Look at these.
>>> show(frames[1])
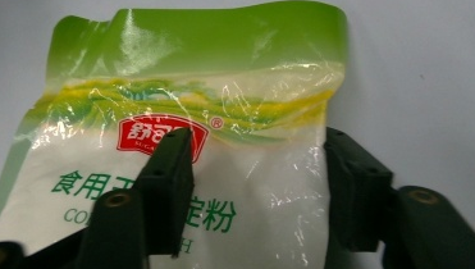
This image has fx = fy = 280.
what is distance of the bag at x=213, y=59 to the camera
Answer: around 100 mm
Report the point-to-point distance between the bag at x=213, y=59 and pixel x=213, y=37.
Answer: around 9 mm
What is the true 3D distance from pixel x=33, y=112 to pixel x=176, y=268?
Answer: around 96 mm
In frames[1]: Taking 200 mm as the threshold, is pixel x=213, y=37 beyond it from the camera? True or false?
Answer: false
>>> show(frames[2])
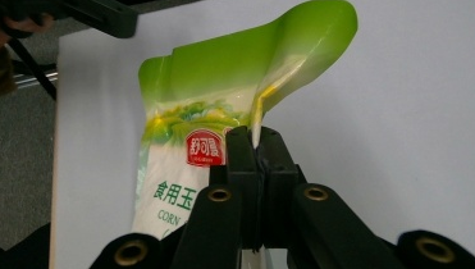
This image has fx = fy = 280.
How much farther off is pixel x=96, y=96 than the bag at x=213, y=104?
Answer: around 128 mm
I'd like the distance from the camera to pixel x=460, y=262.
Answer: around 52 mm
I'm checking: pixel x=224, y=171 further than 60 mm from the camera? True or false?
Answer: true
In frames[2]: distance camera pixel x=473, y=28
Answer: around 288 mm
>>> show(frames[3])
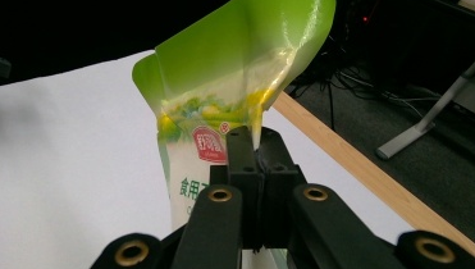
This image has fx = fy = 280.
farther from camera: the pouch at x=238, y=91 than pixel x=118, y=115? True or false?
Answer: false
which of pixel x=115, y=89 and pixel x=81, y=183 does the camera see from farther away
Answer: pixel x=115, y=89
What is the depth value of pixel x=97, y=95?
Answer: around 472 mm
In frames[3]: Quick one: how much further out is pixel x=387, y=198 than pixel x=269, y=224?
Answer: around 364 mm
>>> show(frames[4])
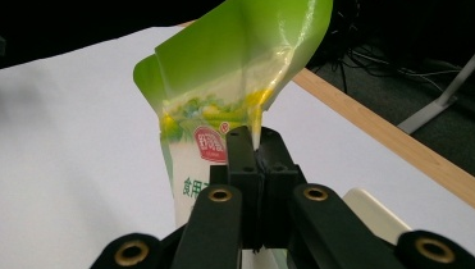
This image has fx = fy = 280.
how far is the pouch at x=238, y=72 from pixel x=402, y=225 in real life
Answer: around 185 mm
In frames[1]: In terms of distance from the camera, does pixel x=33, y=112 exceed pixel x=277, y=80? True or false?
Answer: true
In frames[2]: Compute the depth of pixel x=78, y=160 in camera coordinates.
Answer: around 245 mm
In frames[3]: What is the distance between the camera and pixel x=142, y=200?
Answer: around 355 mm
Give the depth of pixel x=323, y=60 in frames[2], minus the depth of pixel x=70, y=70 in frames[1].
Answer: -22 mm
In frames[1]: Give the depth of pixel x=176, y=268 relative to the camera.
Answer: around 73 mm
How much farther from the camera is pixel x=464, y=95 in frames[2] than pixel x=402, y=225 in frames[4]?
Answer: 37 mm
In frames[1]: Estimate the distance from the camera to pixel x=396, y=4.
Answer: around 123 mm
